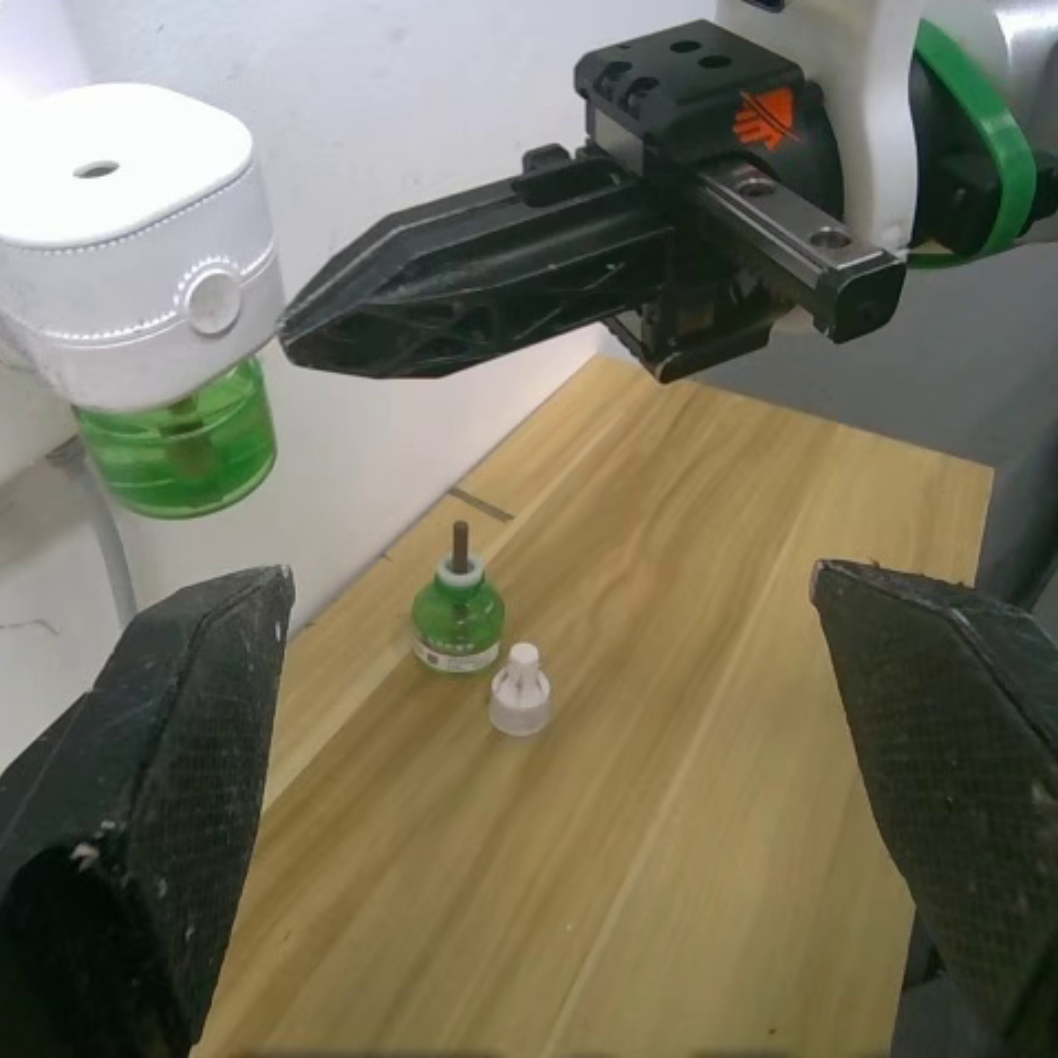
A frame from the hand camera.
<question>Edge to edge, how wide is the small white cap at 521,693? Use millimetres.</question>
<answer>25 millimetres.</answer>
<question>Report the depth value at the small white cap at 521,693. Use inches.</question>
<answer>15.0 inches.</answer>
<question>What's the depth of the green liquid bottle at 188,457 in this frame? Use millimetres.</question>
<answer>195 millimetres.</answer>
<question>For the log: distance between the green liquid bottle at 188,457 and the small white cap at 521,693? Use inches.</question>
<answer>8.7 inches.</answer>
